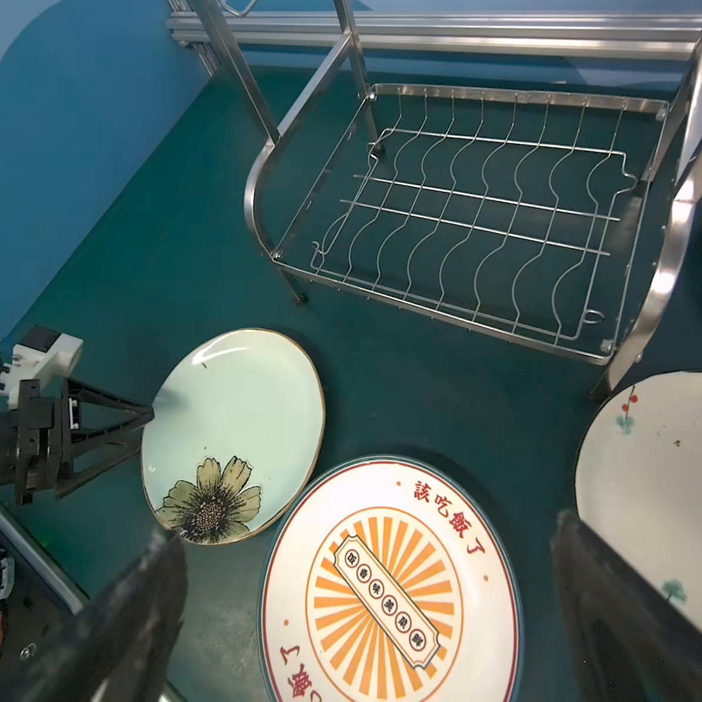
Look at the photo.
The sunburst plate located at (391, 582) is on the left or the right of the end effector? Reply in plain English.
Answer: Compared with the jaws, the sunburst plate located at (391, 582) is off to the right.
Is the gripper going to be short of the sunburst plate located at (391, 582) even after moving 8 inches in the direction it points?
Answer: no
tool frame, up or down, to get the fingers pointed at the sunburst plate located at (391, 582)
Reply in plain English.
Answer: For pointing at the sunburst plate located at (391, 582), the required vertical shift in the end effector's frame is down.
